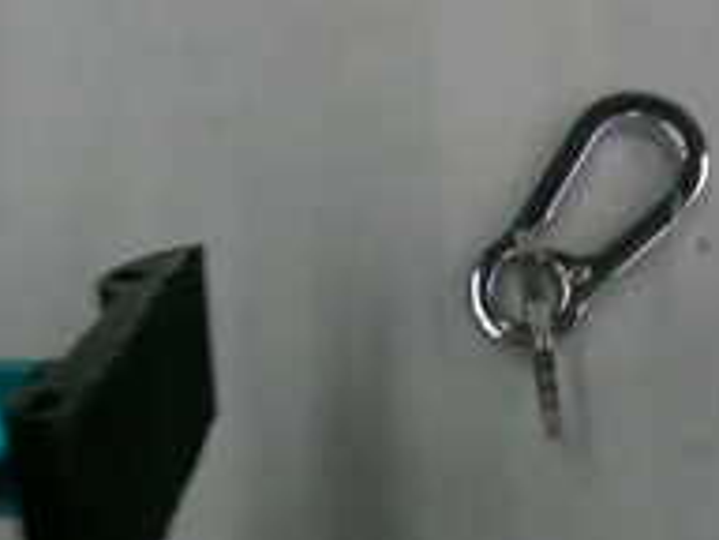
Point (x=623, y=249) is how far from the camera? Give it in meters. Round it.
The camera is 0.13 m from point (x=623, y=249).
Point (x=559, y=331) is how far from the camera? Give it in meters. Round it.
The camera is 0.13 m from point (x=559, y=331).
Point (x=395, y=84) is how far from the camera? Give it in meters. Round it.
The camera is 0.14 m from point (x=395, y=84).
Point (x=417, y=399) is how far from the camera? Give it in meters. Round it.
The camera is 0.13 m from point (x=417, y=399).
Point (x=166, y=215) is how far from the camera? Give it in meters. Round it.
The camera is 0.14 m from point (x=166, y=215).
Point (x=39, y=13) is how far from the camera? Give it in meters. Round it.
The camera is 0.15 m from point (x=39, y=13).
